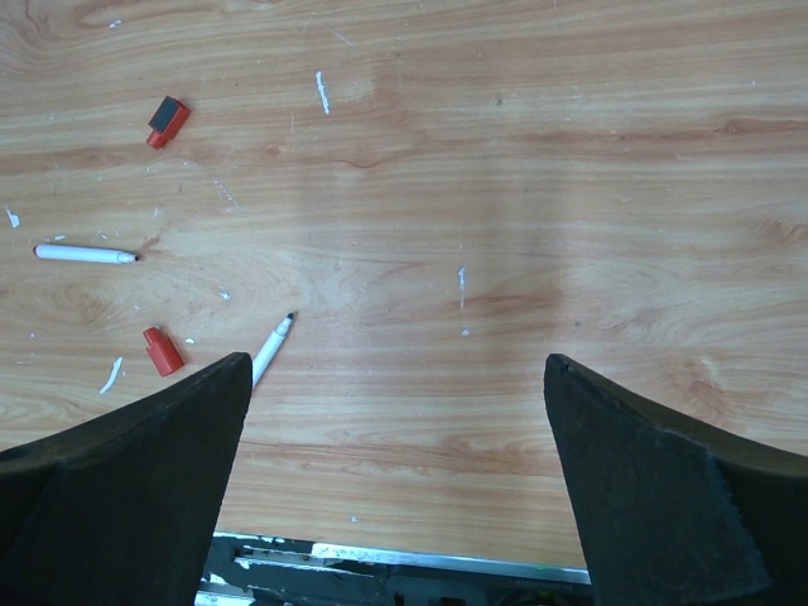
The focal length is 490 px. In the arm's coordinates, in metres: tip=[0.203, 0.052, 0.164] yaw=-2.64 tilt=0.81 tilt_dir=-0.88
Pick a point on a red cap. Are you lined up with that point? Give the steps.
Red cap: pixel (160, 350)
Where the gripper would land if it went straight down: (438, 313)
Error right in the picture ≈ -0.188 m
Error up in the picture ≈ -0.028 m
Picture right, in the arm's axes = (cos(yaw), sin(yaw)) = (cos(-2.64), sin(-2.64)) = (-0.877, -0.481)
Picture up, in the arm's axes = (-sin(yaw), cos(yaw)) = (0.481, -0.877)
Move = error right × picture right + error up × picture up = -0.188 × (-0.877, -0.481) + (-0.028) × (0.481, -0.877) = (0.151, 0.115) m
New position = tip + move = (0.203, 0.052) + (0.151, 0.115) = (0.354, 0.167) m
Length of the move = √(0.151² + 0.115²) = 0.190 m
Lined up (within 0.02 m)? 0.190 ≥ 0.02, so no
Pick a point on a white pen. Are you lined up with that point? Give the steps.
White pen: pixel (46, 251)
Where the gripper would land if it went straight down: (438, 313)
Error right in the picture ≈ -0.279 m
Error up in the picture ≈ 0.039 m
Picture right, in the arm's axes = (cos(yaw), sin(yaw)) = (cos(-2.64), sin(-2.64)) = (-0.877, -0.481)
Picture up, in the arm's axes = (-sin(yaw), cos(yaw)) = (0.481, -0.877)
Move = error right × picture right + error up × picture up = -0.279 × (-0.877, -0.481) + 0.039 × (0.481, -0.877) = (0.263, 0.100) m
New position = tip + move = (0.203, 0.052) + (0.263, 0.100) = (0.466, 0.152) m
Length of the move = √(0.263² + 0.100²) = 0.281 m
Lined up (within 0.02 m)? 0.281 ≥ 0.02, so no
